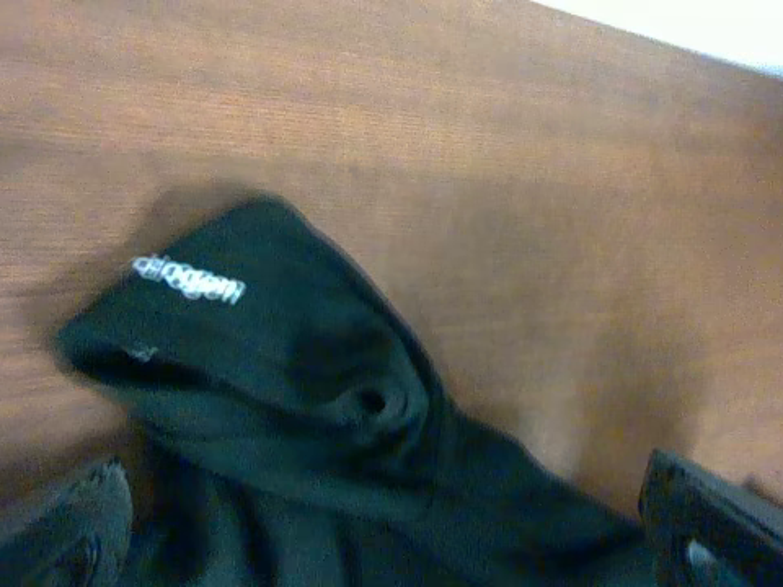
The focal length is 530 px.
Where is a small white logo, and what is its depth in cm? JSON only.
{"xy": [188, 282], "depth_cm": 20.2}
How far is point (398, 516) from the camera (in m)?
0.215
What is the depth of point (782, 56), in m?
0.535
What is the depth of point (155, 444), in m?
0.201
